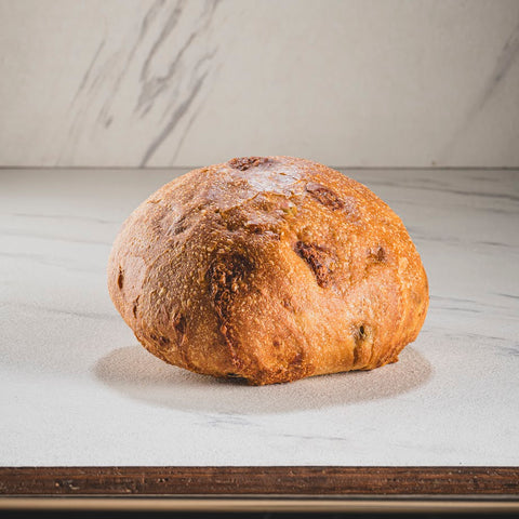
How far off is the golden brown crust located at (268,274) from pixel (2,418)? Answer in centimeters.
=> approximately 18 centimeters
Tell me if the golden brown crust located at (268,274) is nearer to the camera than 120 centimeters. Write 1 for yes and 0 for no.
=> 1
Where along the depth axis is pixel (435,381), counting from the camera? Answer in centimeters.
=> approximately 92 centimeters
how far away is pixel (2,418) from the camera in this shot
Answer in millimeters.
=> approximately 847 millimeters
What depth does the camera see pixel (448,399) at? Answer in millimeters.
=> approximately 884 millimeters
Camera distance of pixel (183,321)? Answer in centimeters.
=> approximately 87 centimeters
